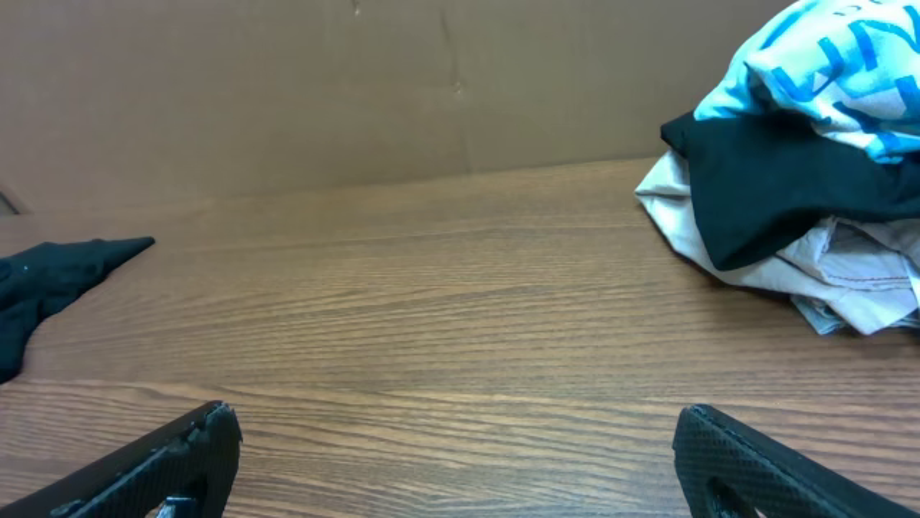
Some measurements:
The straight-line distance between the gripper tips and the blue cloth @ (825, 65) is 0.329 metres.
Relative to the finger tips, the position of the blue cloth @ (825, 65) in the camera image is higher.
